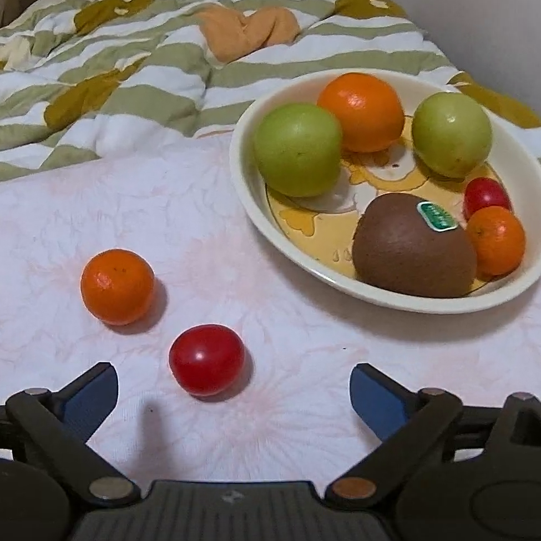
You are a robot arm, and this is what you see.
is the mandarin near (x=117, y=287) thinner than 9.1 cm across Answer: yes
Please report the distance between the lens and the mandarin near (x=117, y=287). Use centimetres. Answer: 18.8
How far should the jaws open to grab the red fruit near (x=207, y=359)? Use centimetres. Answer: 3.3
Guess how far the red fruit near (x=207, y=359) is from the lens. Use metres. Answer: 0.170
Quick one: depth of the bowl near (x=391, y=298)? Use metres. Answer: 0.164
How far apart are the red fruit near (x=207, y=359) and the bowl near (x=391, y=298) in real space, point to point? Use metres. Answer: 0.081
